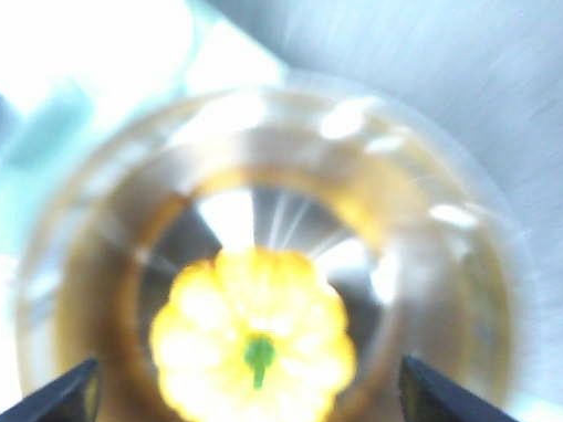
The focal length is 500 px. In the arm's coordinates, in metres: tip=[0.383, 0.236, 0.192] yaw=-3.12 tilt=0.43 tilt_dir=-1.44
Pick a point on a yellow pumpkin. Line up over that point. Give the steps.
Yellow pumpkin: at (251, 366)
Going straight down, the gripper lands at: (257, 345)
Offset right in the image ~ -0.002 m
Offset up in the image ~ -0.008 m
Image right, in the arm's axes = (cos(yaw), sin(yaw)) = (cos(-3.12), sin(-3.12)) = (-1.000, -0.022)
Image up, in the arm's axes = (-sin(yaw), cos(yaw)) = (0.022, -1.000)
Move = offset right * image right + offset up * image up = -0.002 * (-1.000, -0.022) + (-0.008) * (0.022, -1.000) = (0.002, 0.008) m
Target = tip + move = (0.383, 0.236) + (0.002, 0.008) = (0.385, 0.244) m
Distance to move = sqrt(0.002**2 + 0.008**2) = 0.008 m
Lined up to begin with (within 0.02 m)? 0.008 < 0.02, so yes
